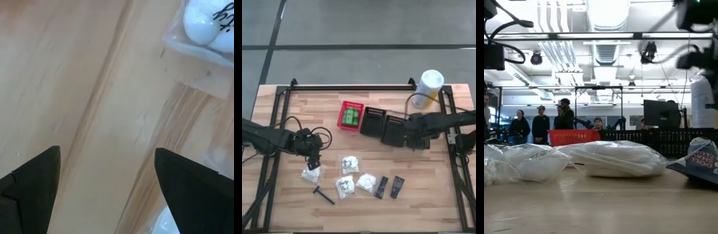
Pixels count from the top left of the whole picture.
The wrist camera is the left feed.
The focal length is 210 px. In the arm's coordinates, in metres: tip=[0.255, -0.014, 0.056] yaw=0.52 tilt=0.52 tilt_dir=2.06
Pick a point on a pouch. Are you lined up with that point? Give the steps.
Pouch: at (233, 29)
Where the gripper would land: (100, 155)
Offset right in the image ~ 0.093 m
Offset up in the image ~ 0.088 m
Image right, in the arm's axes = (cos(yaw), sin(yaw)) = (cos(0.52), sin(0.52)) = (0.868, 0.497)
Image up, in the arm's axes = (-sin(yaw), cos(yaw)) = (-0.497, 0.868)
Move = offset right * image right + offset up * image up = 0.093 * (0.868, 0.497) + 0.088 * (-0.497, 0.868) = (0.037, 0.123) m
New position = tip + move = (0.255, -0.014) + (0.037, 0.123) = (0.292, 0.109) m
Length of the move = sqrt(0.037**2 + 0.123**2) = 0.128 m
Lined up (within 0.02 m)? 0.128 >= 0.02, so no
